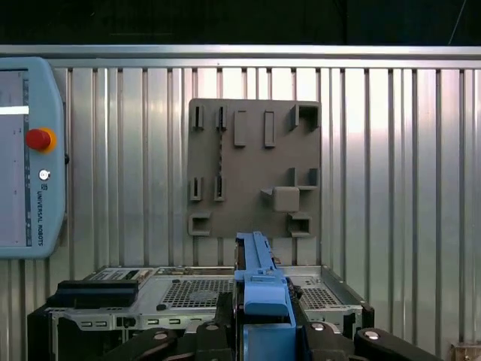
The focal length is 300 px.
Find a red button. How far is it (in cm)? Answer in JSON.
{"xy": [37, 139], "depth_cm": 40.7}
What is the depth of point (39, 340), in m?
0.303
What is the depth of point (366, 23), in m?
1.299
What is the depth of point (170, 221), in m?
0.472
